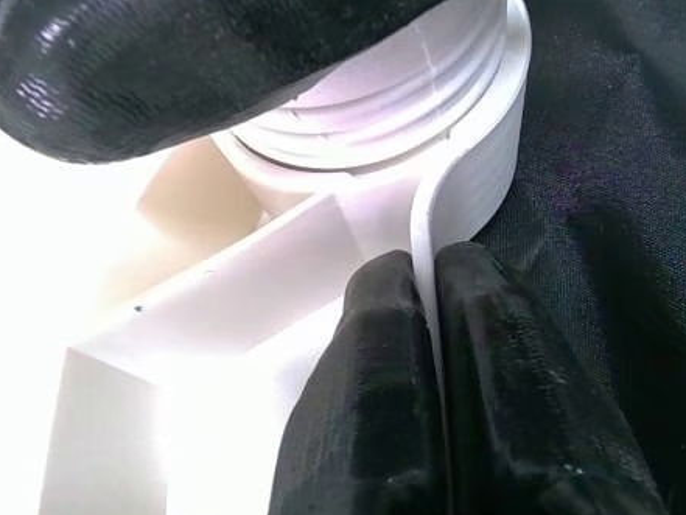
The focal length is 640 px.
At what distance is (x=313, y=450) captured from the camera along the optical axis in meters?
0.061

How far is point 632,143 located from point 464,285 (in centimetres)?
7.2

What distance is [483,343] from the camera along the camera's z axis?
0.220 ft

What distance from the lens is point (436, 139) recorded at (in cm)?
9.6

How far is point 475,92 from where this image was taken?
96 mm

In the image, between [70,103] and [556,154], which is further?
[556,154]

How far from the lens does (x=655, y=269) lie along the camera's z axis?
0.113 meters

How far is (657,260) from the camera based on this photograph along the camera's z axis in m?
0.114

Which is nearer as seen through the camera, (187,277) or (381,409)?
(381,409)

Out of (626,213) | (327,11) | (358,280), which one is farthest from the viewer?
(626,213)

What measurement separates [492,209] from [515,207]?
16 mm

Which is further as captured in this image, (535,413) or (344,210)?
(344,210)

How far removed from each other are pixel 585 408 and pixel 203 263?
7.3 centimetres

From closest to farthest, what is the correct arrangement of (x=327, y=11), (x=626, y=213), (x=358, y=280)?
(x=327, y=11), (x=358, y=280), (x=626, y=213)

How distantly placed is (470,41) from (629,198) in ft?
0.182

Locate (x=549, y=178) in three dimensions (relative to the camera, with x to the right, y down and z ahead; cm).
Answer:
(4.3, -1.7, 12.9)

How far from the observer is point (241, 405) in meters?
0.136

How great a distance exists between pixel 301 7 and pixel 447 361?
0.136 ft

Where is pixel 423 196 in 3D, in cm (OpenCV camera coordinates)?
(1.2, -0.9, 9.5)

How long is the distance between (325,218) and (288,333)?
0.040 meters

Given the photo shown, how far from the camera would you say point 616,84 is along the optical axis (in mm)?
134

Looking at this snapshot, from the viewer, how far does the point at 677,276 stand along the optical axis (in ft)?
0.364

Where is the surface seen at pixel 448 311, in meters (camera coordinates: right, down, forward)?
(0.013, 0.006, 0.076)
